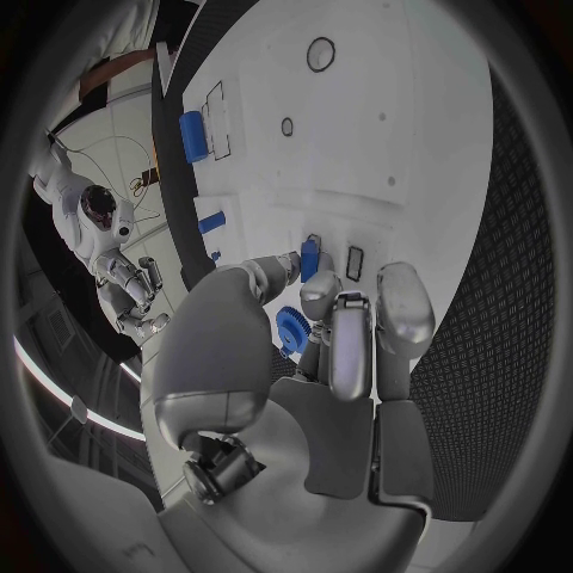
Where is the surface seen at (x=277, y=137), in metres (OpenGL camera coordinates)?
(-0.009, 0.098, -0.111)

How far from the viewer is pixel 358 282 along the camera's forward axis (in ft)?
0.39

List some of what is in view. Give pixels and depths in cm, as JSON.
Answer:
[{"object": "small blue peg", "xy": [310, 259], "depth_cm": 12.4}]

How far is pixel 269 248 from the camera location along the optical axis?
7.15 inches

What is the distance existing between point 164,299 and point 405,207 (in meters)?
2.00

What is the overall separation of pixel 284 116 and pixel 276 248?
4.11 inches

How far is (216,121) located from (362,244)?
17.8cm

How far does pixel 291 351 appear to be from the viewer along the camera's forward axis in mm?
229

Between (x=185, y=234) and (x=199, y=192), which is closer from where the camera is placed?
(x=199, y=192)

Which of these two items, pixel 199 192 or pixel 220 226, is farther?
pixel 199 192

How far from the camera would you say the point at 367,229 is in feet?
0.32

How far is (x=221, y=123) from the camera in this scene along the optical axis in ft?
0.41

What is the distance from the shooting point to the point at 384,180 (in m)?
0.08

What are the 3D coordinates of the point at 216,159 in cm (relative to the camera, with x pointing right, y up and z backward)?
(-8.3, 11.8, -15.3)

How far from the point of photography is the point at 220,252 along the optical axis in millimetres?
259

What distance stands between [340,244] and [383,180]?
0.160ft

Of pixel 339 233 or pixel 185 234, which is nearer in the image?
pixel 339 233

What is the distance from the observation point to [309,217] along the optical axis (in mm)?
125
